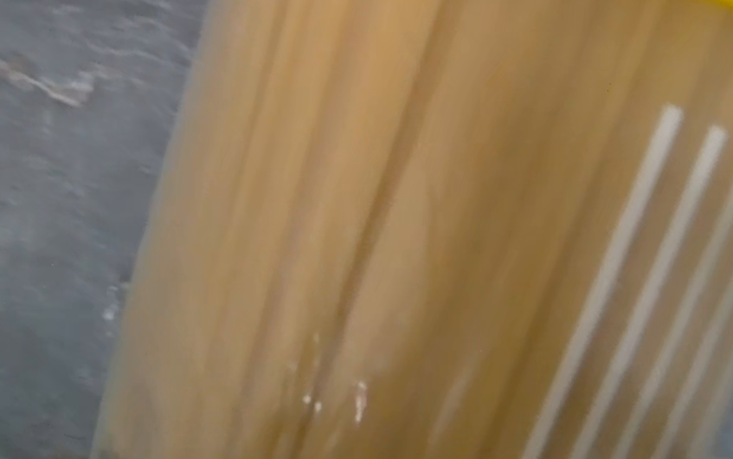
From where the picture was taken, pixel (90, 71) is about 8.8 cm away.
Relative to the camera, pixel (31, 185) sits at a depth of 9.1 cm.
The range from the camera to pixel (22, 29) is 8.8 cm.
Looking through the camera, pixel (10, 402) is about 9.8 cm away.
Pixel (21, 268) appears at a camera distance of 9.4 cm.
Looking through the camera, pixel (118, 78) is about 8.8 cm away.
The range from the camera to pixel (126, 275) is 9.3 cm.
